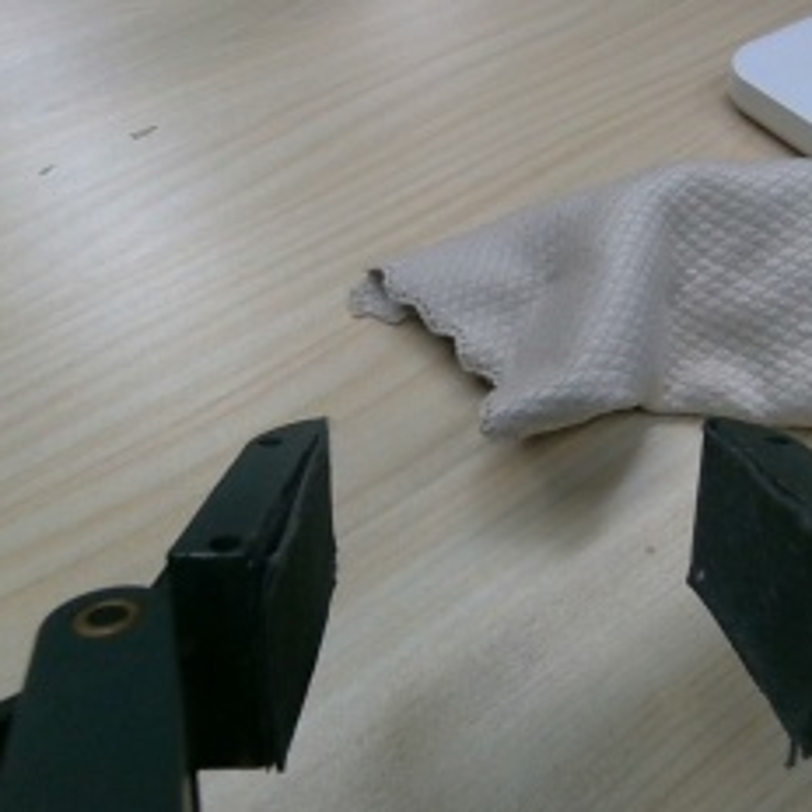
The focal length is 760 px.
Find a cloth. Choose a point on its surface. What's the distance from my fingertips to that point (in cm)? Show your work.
Where the fingertips would meet: at (518, 471), depth ≈ 11.4 cm
Cloth: at (796, 292), depth ≈ 15.9 cm
Forward = object depth - fingertip depth = 15.9 - 11.4 = 4.5 cm
Right of the fingertips ≈ 6.2 cm
Down from the fingertips ≈ -3.5 cm
Total distance = sqrt(forward^2 + right^2 + down^2) = sqrt(4.5^2 + 6.2^2 + (-3.5)^2) = 8.4 cm
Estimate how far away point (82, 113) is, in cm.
26.0
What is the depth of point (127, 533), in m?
0.16
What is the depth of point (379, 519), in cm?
15.7
